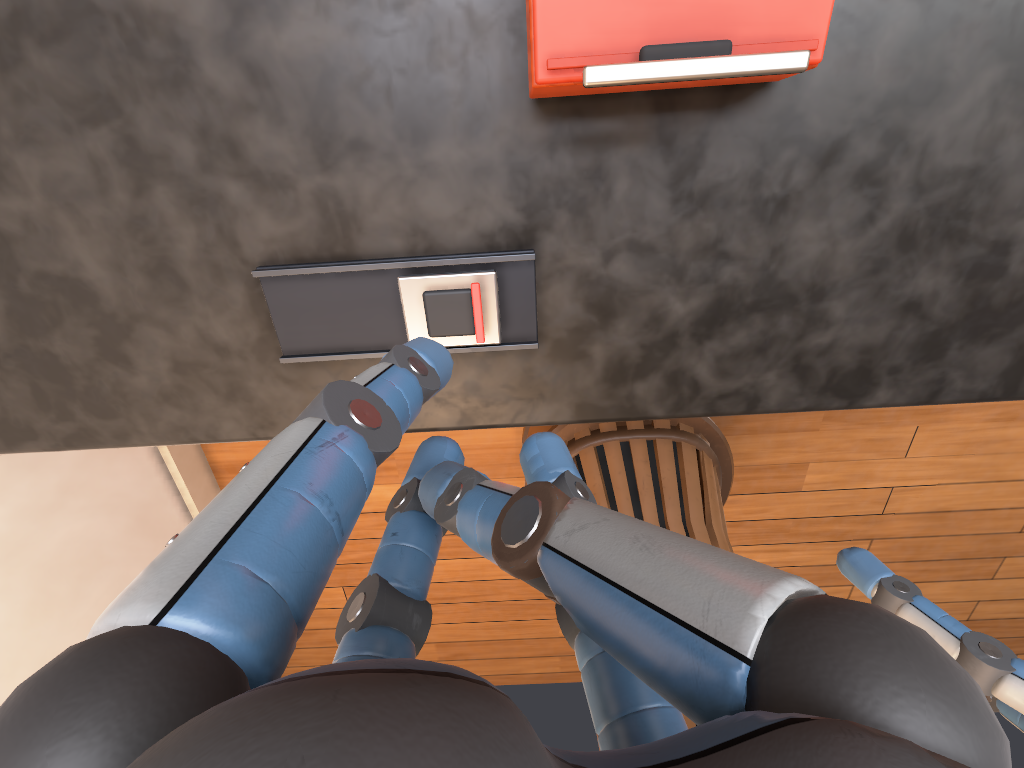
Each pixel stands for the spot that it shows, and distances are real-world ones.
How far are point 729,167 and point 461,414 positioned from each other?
1.132 ft

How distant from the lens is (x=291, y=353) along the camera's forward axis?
1.434ft

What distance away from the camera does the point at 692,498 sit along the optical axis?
105.0 cm

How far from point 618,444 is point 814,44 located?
0.907m

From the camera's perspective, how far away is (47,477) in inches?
41.21

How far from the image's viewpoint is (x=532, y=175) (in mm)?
375

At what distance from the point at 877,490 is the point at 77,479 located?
8.264 ft

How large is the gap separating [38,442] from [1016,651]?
3.460m

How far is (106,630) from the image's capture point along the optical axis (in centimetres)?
4.9

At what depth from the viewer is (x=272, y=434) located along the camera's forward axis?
1.602 ft

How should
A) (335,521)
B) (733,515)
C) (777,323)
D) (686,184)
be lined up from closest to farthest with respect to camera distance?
1. (335,521)
2. (686,184)
3. (777,323)
4. (733,515)

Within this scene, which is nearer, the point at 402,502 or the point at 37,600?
the point at 402,502

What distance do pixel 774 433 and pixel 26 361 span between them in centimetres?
175.4

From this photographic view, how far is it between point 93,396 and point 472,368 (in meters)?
0.412

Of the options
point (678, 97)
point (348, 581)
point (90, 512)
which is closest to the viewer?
point (678, 97)

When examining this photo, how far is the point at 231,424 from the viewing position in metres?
0.482

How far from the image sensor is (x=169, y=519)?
1395 millimetres

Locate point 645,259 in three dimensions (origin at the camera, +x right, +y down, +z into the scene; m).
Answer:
(0.126, -0.117, 0.406)

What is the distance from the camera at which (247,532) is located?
61 mm

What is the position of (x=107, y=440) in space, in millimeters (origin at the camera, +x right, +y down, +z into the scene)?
(-460, 64, 491)

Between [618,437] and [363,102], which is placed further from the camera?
[618,437]

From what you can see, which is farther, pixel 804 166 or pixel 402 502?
pixel 804 166

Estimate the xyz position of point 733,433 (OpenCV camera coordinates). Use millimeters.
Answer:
(759, 170, 1479)
